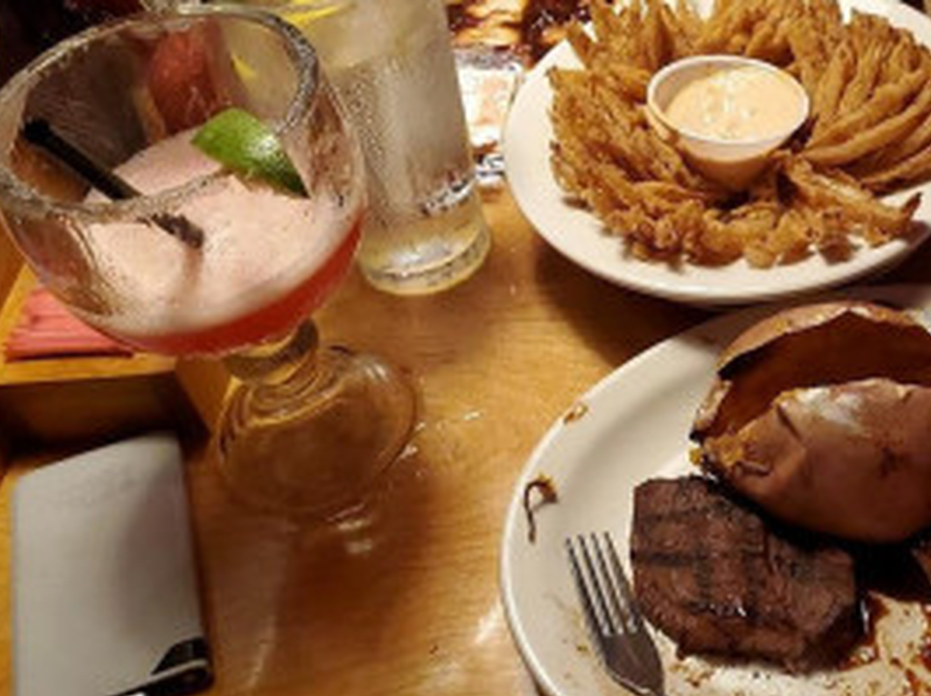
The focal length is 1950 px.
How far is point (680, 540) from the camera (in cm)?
78.1
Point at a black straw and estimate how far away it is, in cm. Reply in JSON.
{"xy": [103, 180], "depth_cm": 75.7}
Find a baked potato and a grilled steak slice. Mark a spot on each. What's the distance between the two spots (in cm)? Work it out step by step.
Baked potato: pixel (845, 424), depth ≈ 77.5 cm
Grilled steak slice: pixel (740, 578), depth ≈ 76.7 cm
Gap across the image ≈ 7.3 cm
Depth gap = 77.5 - 76.7 = 0.8 cm
Distance = sqrt(gap across the image^2 + depth gap^2) = sqrt(7.3^2 + 0.8^2) = 7.3 cm
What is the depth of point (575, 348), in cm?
91.0
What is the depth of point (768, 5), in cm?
97.7
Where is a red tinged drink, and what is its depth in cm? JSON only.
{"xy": [229, 267], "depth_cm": 76.3}
